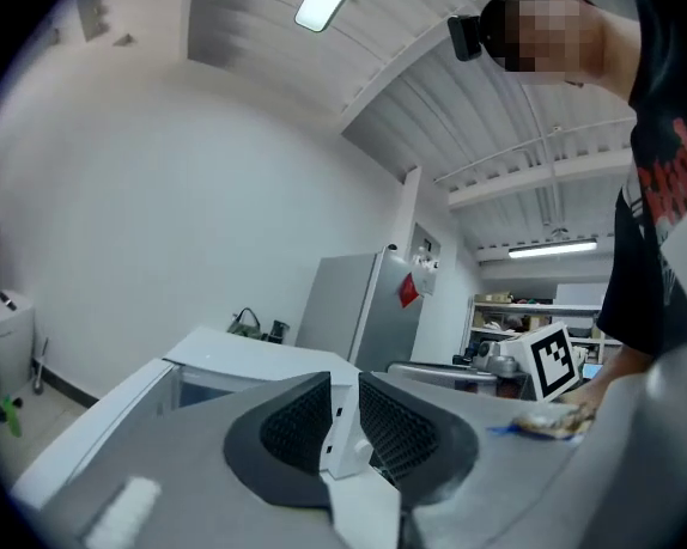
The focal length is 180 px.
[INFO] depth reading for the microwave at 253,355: 36.7 cm
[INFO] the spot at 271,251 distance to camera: 114.9 cm
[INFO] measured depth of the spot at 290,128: 123.2 cm
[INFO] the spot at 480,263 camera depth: 293.2 cm
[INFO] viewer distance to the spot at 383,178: 168.9 cm
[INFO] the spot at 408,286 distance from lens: 92.0 cm
